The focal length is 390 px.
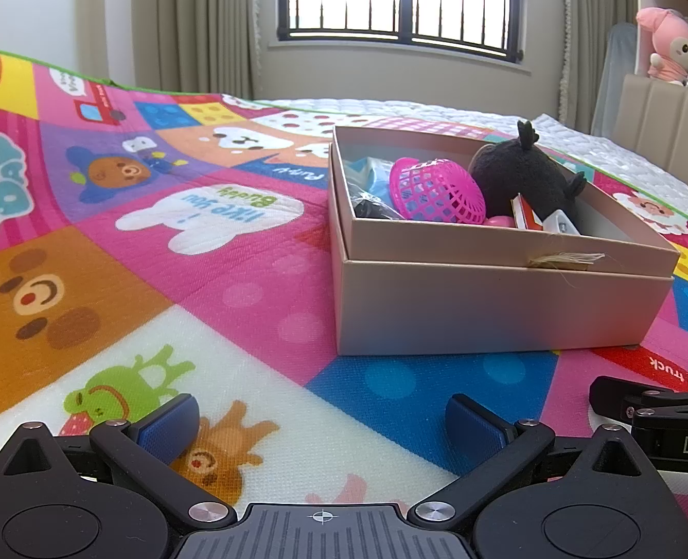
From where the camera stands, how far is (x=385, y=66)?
187.0 centimetres

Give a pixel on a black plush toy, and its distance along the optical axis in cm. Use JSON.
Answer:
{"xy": [526, 184], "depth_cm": 24.1}

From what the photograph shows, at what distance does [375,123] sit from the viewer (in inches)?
24.70

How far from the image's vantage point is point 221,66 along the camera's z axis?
1.703 meters

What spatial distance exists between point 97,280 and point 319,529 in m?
0.240

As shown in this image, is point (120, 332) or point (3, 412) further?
point (120, 332)

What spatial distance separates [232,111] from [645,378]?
74.7 centimetres

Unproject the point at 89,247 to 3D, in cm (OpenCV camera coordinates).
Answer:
(-20.4, -2.9, 26.1)

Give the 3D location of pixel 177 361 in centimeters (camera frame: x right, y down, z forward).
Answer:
(-7.8, 3.8, 16.6)

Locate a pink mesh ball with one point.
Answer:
[438,193]

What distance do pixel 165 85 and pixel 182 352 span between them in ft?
6.866

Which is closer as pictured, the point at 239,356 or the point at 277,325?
the point at 239,356

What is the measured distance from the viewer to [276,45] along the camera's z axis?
1.774 metres

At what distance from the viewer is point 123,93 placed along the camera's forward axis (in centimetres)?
51.4

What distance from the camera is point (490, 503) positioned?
6.2 cm

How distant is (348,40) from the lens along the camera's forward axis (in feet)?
5.850

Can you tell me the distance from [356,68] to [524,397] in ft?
6.892

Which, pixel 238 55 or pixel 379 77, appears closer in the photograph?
pixel 238 55

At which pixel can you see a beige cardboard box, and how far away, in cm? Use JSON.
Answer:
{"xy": [490, 306], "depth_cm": 16.3}

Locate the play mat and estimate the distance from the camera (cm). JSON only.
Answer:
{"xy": [62, 286], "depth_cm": 21.5}

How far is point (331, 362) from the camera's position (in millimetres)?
171
